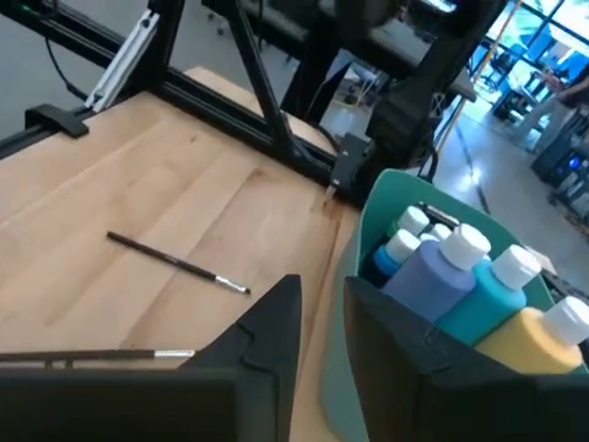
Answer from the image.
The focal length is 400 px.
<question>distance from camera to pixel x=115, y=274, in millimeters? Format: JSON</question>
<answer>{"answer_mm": 329}</answer>
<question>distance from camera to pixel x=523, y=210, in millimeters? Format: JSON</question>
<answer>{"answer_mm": 3566}</answer>
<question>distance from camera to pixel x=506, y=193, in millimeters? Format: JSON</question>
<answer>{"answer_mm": 3696}</answer>
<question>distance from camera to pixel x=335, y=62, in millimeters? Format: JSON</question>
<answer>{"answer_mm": 1030}</answer>
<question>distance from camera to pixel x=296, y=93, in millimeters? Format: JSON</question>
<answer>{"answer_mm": 1054}</answer>
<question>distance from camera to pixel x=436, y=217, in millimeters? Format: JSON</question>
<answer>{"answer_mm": 437}</answer>
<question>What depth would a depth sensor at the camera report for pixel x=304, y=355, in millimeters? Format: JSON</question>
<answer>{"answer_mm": 352}</answer>
